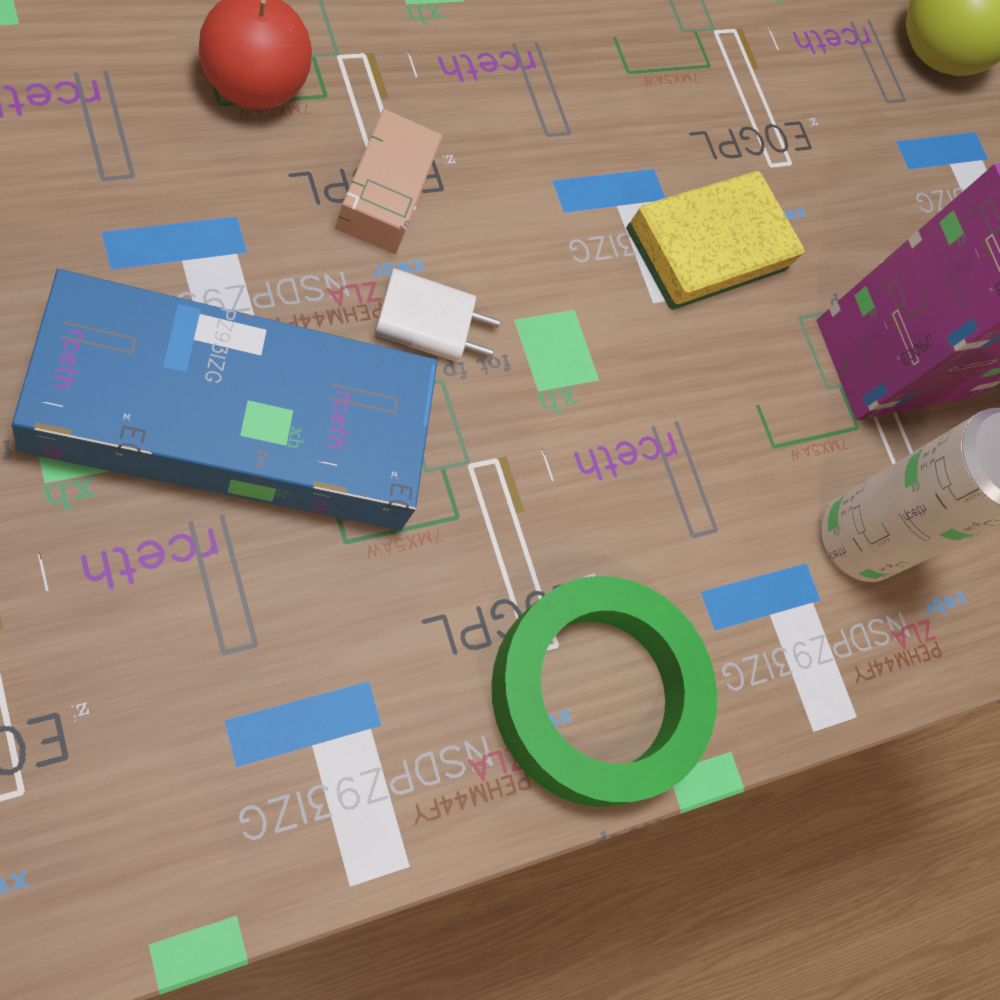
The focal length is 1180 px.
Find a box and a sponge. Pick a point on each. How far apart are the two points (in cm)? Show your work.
Box: pixel (225, 402), depth ≈ 56.0 cm
Sponge: pixel (714, 239), depth ≈ 69.3 cm
Offset in the image plane ≈ 27.7 cm
Depth offset = 69.3 - 56.0 = 13.3 cm
Straight-line distance = sqrt(offset in the image plane^2 + depth offset^2) = sqrt(27.7^2 + 13.3^2) = 30.7 cm
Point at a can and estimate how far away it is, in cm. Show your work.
Pixel: (919, 503)
Opposite edges: (901, 460), (953, 547)
Size in pixels = sqrt((953 - 901)^2 + (547 - 460)^2) = 101 px
Actual size ≈ 5.1 cm
Distance = focal length * actual size / size in pixels = 1180 * 5.1 / 101 = 59.6 cm
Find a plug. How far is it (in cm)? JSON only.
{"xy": [429, 316], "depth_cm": 63.2}
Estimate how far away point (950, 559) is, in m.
0.696
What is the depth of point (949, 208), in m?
0.609
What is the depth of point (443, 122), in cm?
69.4
